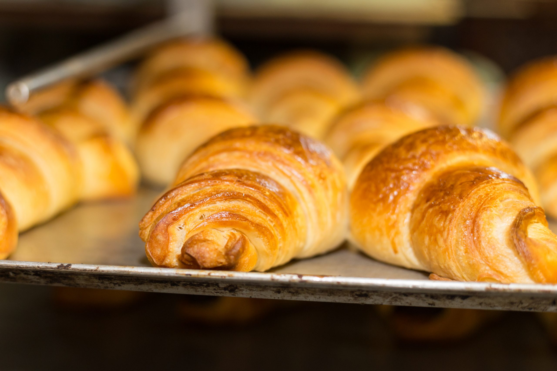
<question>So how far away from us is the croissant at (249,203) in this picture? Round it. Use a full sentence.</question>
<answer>Measured from the camera, the croissant at (249,203) is 37 centimetres away.</answer>
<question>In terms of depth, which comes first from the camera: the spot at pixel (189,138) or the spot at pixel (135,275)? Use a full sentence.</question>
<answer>Comparing the spot at pixel (189,138) with the spot at pixel (135,275), the nearer to the camera is the spot at pixel (135,275).</answer>
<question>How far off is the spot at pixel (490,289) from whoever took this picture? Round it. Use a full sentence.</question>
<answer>The spot at pixel (490,289) is at a depth of 33 centimetres.</answer>
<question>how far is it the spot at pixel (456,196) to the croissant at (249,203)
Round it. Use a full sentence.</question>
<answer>The 3D distance between the spot at pixel (456,196) and the croissant at (249,203) comes to 9 centimetres.</answer>
